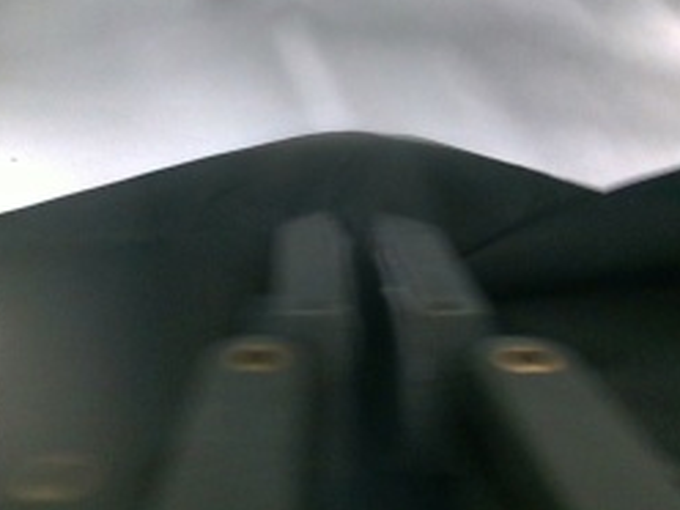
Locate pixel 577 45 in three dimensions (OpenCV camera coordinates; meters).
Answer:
(0.063, -0.056, 0.160)

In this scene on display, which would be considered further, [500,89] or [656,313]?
[500,89]

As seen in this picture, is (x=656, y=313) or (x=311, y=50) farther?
(x=311, y=50)

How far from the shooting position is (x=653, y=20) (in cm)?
16.5

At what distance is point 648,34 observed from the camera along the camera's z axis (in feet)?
0.532

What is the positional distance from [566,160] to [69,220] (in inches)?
4.29

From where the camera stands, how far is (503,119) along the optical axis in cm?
14.7

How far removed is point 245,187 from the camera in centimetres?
12.2

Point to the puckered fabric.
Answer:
[132, 311]

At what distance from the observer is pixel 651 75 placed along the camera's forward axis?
155 mm

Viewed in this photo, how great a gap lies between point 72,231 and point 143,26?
7.6 centimetres

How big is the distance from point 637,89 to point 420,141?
0.061 metres

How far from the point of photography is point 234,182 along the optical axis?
4.81 inches

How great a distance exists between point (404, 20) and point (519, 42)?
0.103 ft

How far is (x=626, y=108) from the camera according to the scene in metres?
0.149

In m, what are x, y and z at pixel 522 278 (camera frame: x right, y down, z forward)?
(0.031, 0.004, 0.106)

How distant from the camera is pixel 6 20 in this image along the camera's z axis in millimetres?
164
